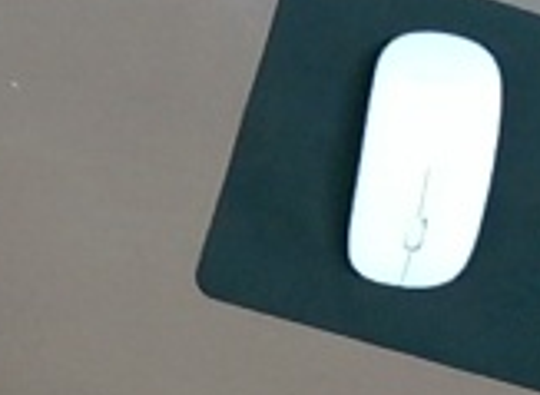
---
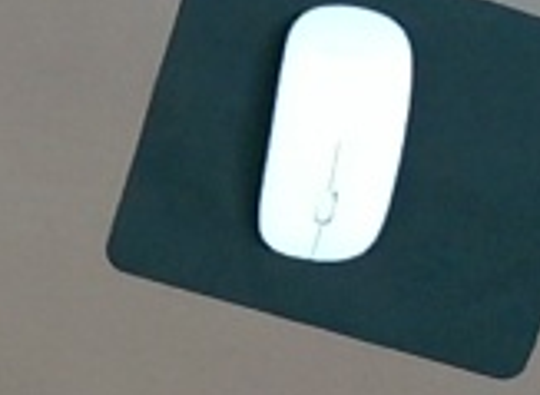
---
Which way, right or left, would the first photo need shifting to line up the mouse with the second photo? left
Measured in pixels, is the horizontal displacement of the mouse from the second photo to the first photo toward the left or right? right
